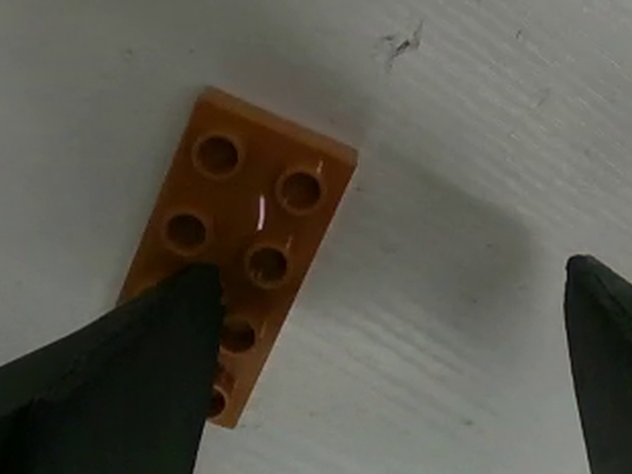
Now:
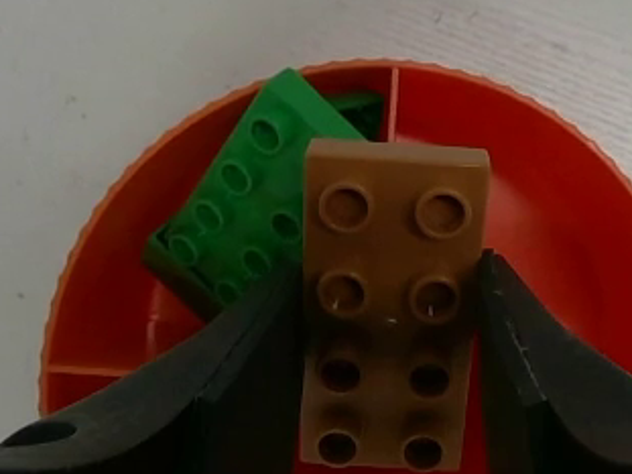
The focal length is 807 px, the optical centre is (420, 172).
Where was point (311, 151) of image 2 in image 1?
moved
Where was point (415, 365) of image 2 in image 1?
moved
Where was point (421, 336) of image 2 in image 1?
moved
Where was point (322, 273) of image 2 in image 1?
moved
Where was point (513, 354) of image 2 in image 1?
on the gripper
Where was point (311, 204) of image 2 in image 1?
moved
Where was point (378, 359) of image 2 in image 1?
moved
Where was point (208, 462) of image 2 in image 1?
on the gripper
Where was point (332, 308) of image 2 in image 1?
moved
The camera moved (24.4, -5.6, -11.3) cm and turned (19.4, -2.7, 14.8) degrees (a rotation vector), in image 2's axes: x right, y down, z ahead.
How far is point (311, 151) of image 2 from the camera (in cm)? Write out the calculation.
Same point in image 1: it moved, so can't triangulate
Depth by eye ≈ 13.5 cm
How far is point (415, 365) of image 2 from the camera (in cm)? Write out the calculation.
Same point in image 1: it moved, so can't triangulate
Depth by eye ≈ 14.4 cm
